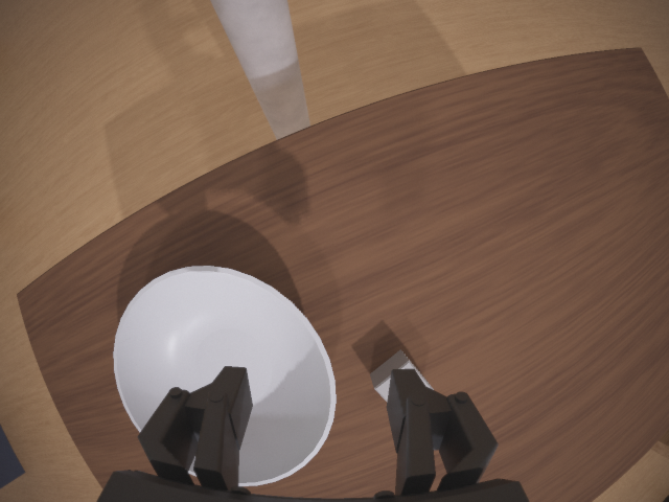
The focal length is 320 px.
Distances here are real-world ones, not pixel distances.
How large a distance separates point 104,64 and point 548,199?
1597mm

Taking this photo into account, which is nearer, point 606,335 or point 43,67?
point 606,335

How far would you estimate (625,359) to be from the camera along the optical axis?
0.219 meters

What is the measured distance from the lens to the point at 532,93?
0.748ft

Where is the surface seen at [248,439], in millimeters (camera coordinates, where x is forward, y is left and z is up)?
(204, 64, -140)

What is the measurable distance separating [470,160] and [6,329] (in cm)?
189.3

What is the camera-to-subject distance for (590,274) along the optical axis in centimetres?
22.2

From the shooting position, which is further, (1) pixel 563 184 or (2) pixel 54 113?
(2) pixel 54 113

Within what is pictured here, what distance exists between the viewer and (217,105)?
0.960m

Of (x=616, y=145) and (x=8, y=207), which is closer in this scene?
(x=616, y=145)

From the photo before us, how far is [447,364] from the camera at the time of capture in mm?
221

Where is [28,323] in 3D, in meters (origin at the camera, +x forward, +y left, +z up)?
(0.222, 0.323, -0.077)

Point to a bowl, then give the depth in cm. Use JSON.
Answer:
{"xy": [215, 335], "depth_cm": 21.8}

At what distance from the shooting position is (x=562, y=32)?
38.24 inches

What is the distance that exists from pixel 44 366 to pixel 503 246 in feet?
1.475

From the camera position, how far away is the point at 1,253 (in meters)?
0.947

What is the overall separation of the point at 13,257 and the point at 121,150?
80.9 centimetres

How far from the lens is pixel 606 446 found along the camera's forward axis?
0.706 feet
